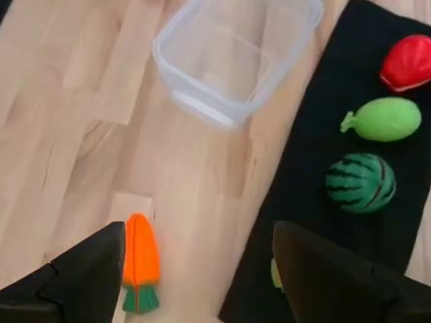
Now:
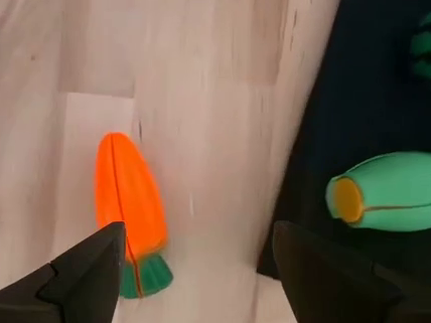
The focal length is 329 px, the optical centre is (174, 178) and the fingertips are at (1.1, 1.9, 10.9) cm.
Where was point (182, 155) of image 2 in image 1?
[177, 235]
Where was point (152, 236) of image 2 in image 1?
[149, 275]
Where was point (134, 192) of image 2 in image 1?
[143, 247]
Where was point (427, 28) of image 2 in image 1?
[329, 172]
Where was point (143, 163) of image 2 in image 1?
[152, 234]
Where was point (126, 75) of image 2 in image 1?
[151, 185]
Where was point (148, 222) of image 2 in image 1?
[148, 267]
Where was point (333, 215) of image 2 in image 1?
[274, 284]
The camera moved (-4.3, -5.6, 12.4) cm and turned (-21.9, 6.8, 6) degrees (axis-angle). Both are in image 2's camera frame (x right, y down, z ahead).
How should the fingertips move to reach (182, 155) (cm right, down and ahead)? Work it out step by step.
Same point in image 1: (177, 235)
Lens distortion: small
With the camera's turn undone = (177, 235) rotated by (21.9, -6.8, -6) degrees = (137, 109)
Parallax in y = 109 - 155 = -46 px
Pixels from centre = 109 - 178 = -69 px
Depth = (focal length * move down - pixels from centre * move ahead) / parallax = (329 * (-5.6) - (-69) * 12.4) / (-46) = (-1842.4 - (-855.6)) / (-46) = -986.8 / (-46) = 21.5 cm
Right of the camera = (x - centre x) * depth / focal length = (182 - 174) * 21.5 / 329 = 0.5 cm
Down from the camera = (y - centre y) * depth / focal length = (155 - 178) * 21.5 / 329 = -1.5 cm
From the fingertips = (right, down, depth) - fingertips = (0.5, -1.5, 21.5) - (1.1, 1.9, 10.9) = (-0.6, -3.4, 10.6) cm
Between the fingers? no
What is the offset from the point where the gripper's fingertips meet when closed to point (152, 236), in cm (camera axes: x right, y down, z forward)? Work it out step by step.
Same point in image 1: (149, 275)
Lens distortion: small
With the camera's turn undone = (149, 275) rotated by (21.9, -6.8, -6) degrees = (114, 151)
Parallax in y = 151 - 236 = -85 px
Pixels from centre = 151 - 178 = -27 px
Depth = (focal length * move down - pixels from centre * move ahead) / parallax = (329 * (-5.6) - (-27) * 12.4) / (-85) = (-1842.4 - (-334.8)) / (-85) = -1507.6 / (-85) = 17.7 cm
Right of the camera = (x - centre x) * depth / focal length = (152 - 174) * 17.7 / 329 = -1.2 cm
Down from the camera = (y - centre y) * depth / focal length = (236 - 178) * 17.7 / 329 = 3.1 cm
From the fingertips = (right, down, depth) - fingertips = (-1.2, 3.1, 17.7) - (1.1, 1.9, 10.9) = (-2.3, 1.2, 6.8) cm
Between the fingers? no
